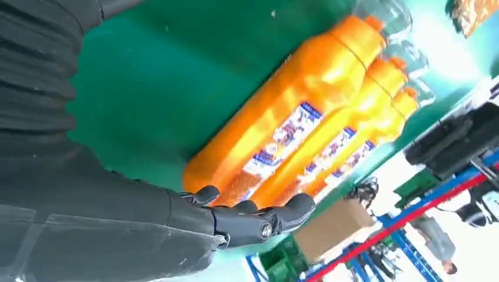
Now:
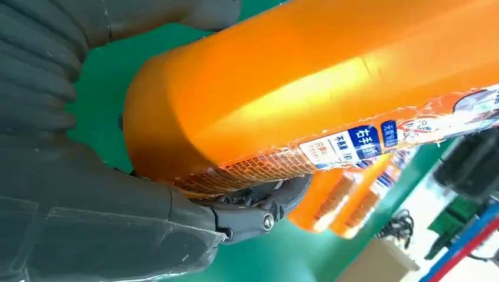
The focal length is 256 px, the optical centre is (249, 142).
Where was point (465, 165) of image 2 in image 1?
[433, 149]
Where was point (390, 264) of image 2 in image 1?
[349, 220]
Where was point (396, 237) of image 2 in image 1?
[360, 199]
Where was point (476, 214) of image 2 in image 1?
[453, 175]
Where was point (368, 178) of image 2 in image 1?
[323, 173]
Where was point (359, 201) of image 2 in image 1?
[314, 188]
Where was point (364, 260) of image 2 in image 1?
[329, 214]
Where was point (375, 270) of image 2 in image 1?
[336, 223]
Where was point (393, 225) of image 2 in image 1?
[359, 190]
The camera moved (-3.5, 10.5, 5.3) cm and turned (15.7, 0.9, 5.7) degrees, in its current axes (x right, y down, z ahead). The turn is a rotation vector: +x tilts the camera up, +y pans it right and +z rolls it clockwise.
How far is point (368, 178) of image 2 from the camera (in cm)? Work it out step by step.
In image 1: (323, 173)
Lens distortion: small
Without the rotation = (323, 173) rotated by (-15.7, -0.9, -5.7) degrees = (330, 240)
Parallax in y = 240 - 178 = 62 px
Pixels from centre = 240 - 142 = 98 px
Depth = (focal length * move down - pixels from centre * move ahead) / parallax = (256 * 10.5 - 98 * 5.3) / 62 = (2688 - 519.4) / 62 = 2168.6 / 62 = 35.0 cm
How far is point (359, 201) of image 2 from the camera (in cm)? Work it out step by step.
In image 1: (314, 188)
Lens distortion: small
Without the rotation = (314, 188) rotated by (-15.7, -0.9, -5.7) degrees = (324, 258)
Parallax in y = 258 - 201 = 57 px
Pixels from centre = 258 - 142 = 116 px
Depth = (focal length * move down - pixels from centre * move ahead) / parallax = (256 * 10.5 - 116 * 5.3) / 57 = (2688 - 614.8) / 57 = 2073.2 / 57 = 36.4 cm
